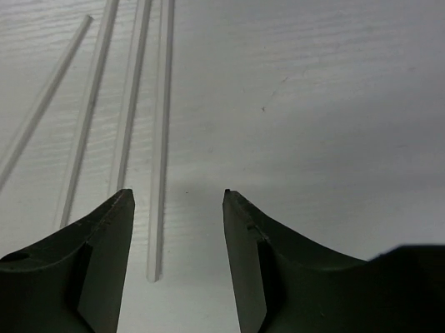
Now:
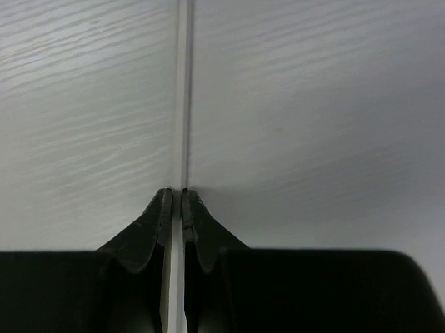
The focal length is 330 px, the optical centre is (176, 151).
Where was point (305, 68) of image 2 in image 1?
[287, 64]
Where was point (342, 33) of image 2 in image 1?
[320, 40]
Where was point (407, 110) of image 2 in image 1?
[362, 109]
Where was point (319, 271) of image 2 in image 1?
on the gripper
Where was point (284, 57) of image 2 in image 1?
[272, 52]
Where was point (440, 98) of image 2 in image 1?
[389, 104]
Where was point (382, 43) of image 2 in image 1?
[350, 53]
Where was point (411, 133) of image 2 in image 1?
[363, 129]
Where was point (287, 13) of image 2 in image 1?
[279, 18]
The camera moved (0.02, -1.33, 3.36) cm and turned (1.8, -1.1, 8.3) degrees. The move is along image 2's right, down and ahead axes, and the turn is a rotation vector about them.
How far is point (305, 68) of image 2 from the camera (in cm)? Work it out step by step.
Match in image 1: (287, 64)
Lens distortion: small
Corrected for the turn = (287, 64) rotated by (-1.8, 1.1, -8.3) degrees = (280, 59)
Parallax in x = 280 - 305 = -25 px
Pixels from centre = 280 - 176 = 104 px
Depth = (focal length × move right - pixels from centre × move ahead) / parallax = (330 × 0.02 - 104 × 3.36) / (-25) = (6.6 - 349.44) / (-25) = -342.84 / (-25) = 13.7 cm
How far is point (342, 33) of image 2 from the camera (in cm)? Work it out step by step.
Match in image 1: (320, 40)
Lens distortion: small
Corrected for the turn = (320, 40) rotated by (-1.8, 1.1, -8.3) degrees = (309, 31)
Parallax in x = 309 - 342 = -33 px
Pixels from centre = 309 - 176 = 133 px
Depth = (focal length × move right - pixels from centre × move ahead) / parallax = (330 × 0.02 - 133 × 3.36) / (-33) = (6.6 - 446.88) / (-33) = -440.28 / (-33) = 13.3 cm
